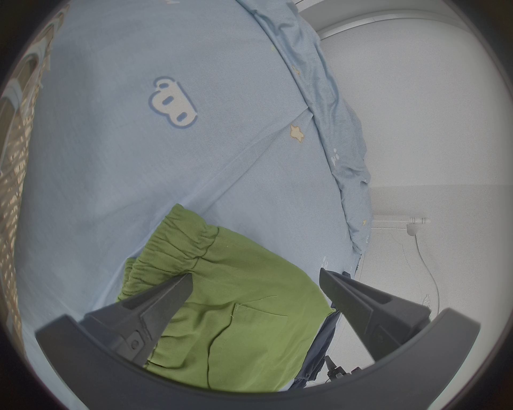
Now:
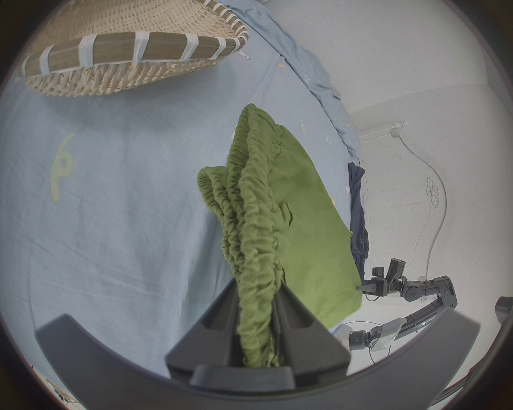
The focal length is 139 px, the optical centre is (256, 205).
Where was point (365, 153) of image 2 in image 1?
[372, 242]
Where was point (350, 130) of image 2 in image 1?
[365, 227]
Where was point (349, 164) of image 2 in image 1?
[345, 274]
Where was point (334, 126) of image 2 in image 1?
[346, 221]
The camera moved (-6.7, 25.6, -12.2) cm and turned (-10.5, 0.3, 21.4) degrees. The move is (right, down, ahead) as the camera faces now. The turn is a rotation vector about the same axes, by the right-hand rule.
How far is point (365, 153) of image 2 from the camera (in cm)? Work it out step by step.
Same point in image 1: (372, 242)
Lens distortion: too large to triangulate
Estimated depth ≈ 101.2 cm
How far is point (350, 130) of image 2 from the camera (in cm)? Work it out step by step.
Same point in image 1: (365, 227)
Lens distortion: too large to triangulate
Estimated depth ≈ 65.3 cm
